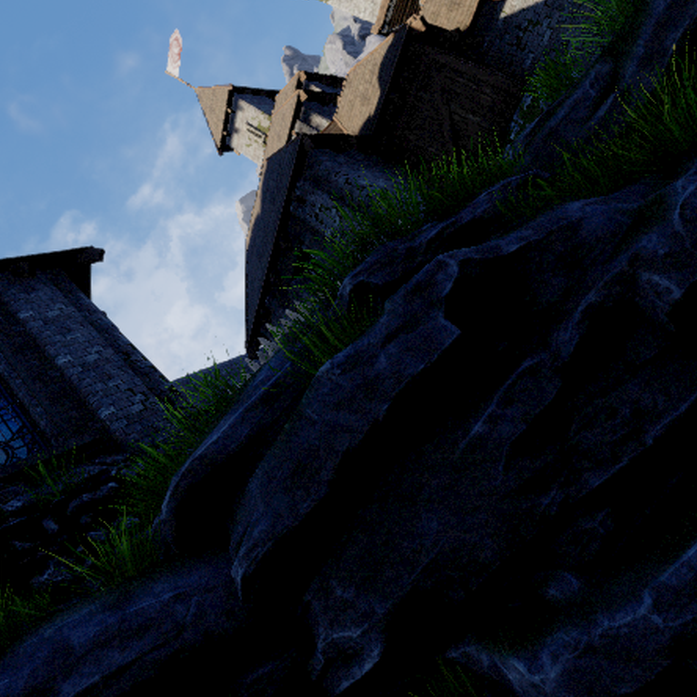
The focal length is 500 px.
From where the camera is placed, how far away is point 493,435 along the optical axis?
353cm

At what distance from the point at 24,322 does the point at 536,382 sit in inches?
369

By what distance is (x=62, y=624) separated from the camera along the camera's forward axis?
154 inches

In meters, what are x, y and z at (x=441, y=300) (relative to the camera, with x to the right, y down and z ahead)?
(0.65, -0.33, 3.62)

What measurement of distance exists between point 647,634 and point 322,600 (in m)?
2.10

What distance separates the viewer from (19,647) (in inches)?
151

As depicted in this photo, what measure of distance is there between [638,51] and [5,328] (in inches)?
416

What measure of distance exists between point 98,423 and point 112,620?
16.6 ft

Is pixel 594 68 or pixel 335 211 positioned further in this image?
pixel 335 211

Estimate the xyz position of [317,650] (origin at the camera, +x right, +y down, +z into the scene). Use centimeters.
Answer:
(-25, 234, 382)

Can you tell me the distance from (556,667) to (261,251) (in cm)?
1452

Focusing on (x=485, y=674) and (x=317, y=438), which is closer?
(x=317, y=438)

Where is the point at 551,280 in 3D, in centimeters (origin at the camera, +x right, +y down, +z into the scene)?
(155, -52, 398)

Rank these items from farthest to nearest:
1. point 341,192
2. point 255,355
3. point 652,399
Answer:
point 255,355 → point 341,192 → point 652,399

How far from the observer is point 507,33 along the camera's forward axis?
15.4 meters

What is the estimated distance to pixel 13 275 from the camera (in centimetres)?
1008

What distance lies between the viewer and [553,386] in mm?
3665

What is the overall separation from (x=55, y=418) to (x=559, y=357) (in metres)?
7.60

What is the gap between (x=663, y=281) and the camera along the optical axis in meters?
3.71

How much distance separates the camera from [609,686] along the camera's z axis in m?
3.02

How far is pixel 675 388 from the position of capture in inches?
152

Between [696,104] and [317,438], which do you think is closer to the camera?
[317,438]

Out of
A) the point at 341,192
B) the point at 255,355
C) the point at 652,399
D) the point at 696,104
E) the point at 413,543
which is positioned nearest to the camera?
the point at 413,543
